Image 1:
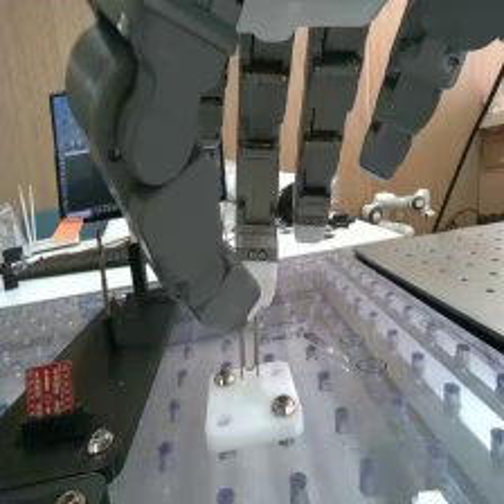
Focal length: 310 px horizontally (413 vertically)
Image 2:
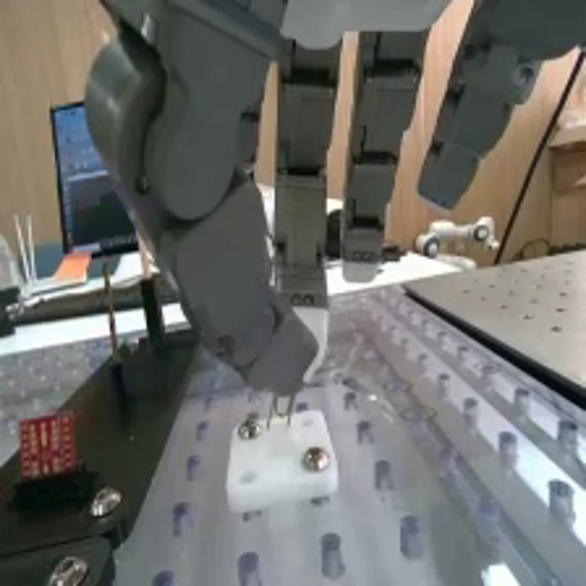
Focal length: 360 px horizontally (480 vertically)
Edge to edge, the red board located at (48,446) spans 1.9 cm.
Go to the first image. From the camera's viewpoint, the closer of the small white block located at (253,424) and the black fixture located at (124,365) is the small white block.
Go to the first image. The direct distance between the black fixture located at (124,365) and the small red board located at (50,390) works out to 4.7 cm.
